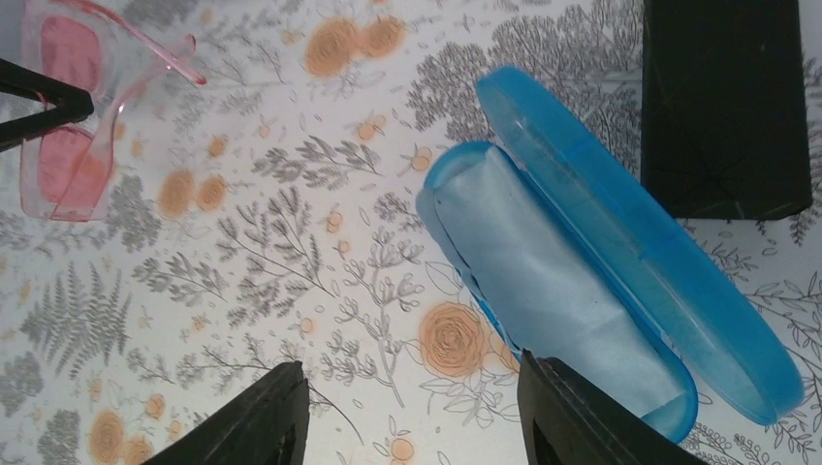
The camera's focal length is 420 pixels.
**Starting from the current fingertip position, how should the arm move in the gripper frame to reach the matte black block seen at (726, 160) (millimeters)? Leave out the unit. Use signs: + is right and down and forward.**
(115, -31, 85)

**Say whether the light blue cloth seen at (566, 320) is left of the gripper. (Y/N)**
N

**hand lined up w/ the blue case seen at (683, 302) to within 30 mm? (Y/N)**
N

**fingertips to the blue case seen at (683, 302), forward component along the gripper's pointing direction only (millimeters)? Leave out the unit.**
35

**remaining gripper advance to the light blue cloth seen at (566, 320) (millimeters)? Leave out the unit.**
96

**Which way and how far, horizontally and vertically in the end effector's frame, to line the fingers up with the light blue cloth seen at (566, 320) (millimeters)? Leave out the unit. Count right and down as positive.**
(71, 52)

